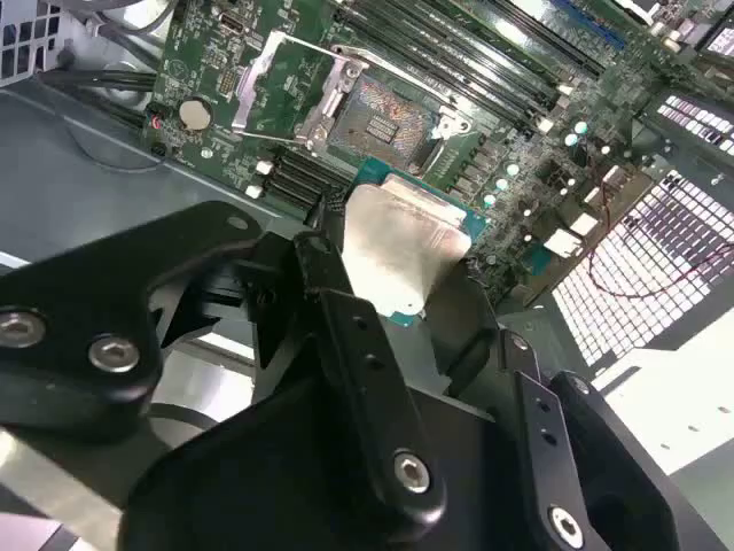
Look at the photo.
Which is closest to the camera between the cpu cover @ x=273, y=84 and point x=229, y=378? Should be the cpu cover @ x=273, y=84.
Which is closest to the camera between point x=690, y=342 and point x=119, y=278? Should be point x=119, y=278.
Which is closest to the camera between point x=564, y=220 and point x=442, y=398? Should be point x=442, y=398.
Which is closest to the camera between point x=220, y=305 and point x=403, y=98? Should be point x=220, y=305.
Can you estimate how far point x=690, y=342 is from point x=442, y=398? It's about 20.0 cm.
